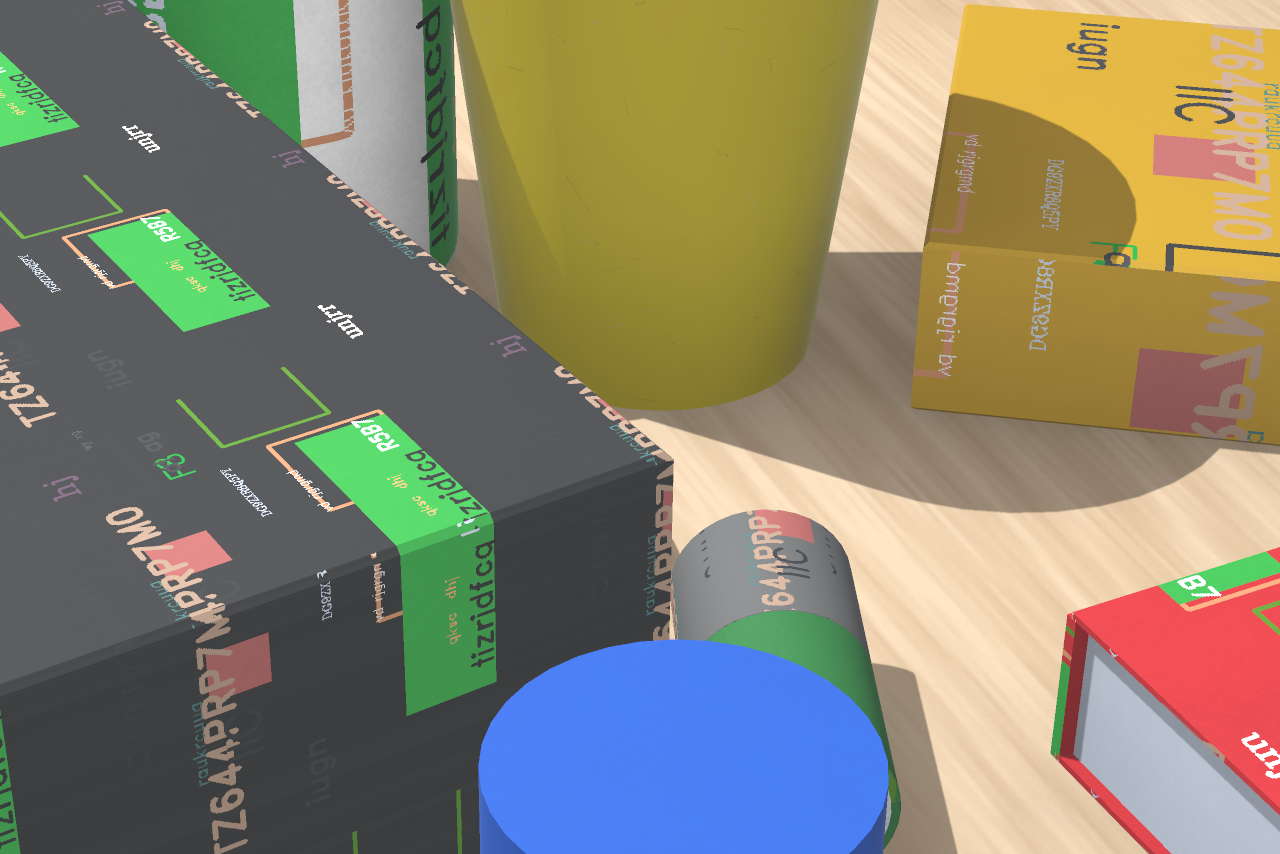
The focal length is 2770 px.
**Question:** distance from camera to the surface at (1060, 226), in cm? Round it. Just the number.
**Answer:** 44

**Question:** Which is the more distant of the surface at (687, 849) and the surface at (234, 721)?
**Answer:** surface at (234, 721)

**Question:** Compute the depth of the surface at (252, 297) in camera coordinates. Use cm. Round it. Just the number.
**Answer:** 32

